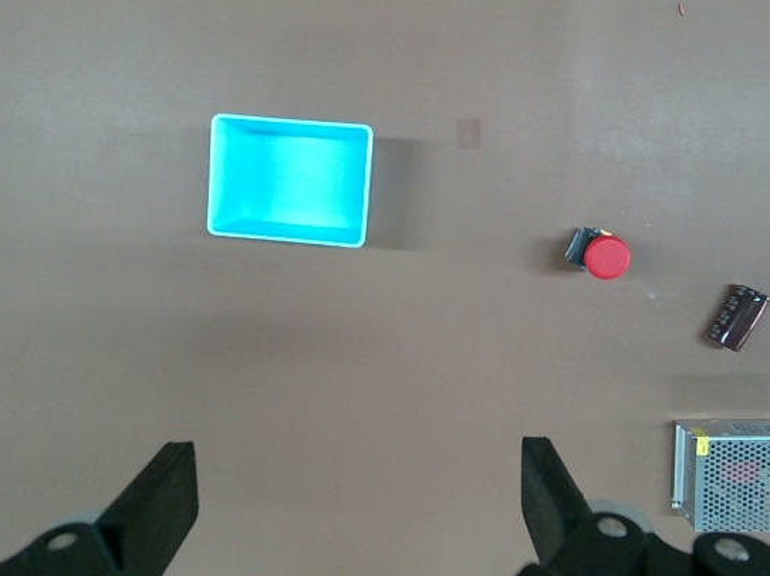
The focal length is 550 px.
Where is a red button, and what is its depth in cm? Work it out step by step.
Location: (608, 256)
Opposite edges: (584, 257), (630, 257)
Size in the image = 630 - 584 = 46 px
Real size ~ 3.9 cm
Distance from the camera = focal length * real size / size in the image = 550 * 3.9 / 46 = 46.6 cm
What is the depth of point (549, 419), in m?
0.572
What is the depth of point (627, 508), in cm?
57.6
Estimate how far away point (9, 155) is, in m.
0.574
